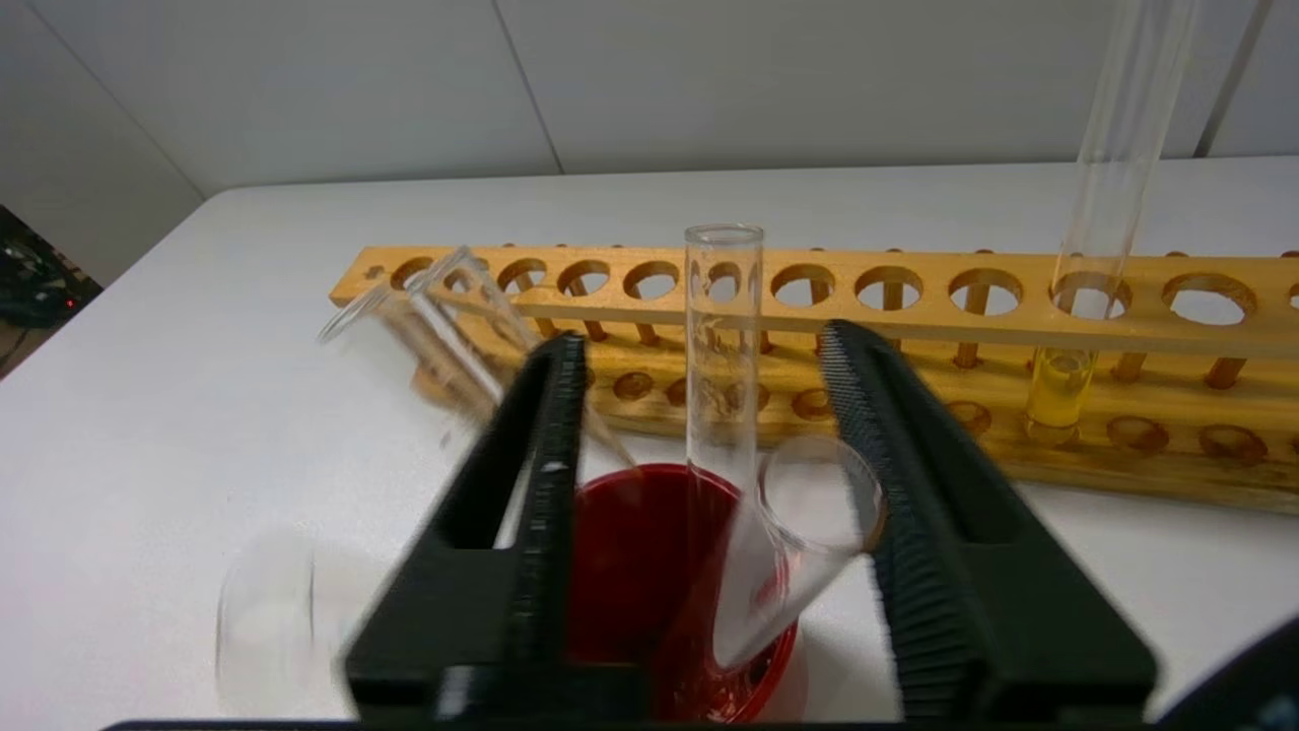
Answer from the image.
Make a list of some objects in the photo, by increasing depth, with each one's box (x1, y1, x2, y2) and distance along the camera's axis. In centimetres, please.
- wooden test tube rack: [331, 245, 1299, 514], 24.9 cm
- clear plastic cylinder: [214, 530, 390, 717], 30.6 cm

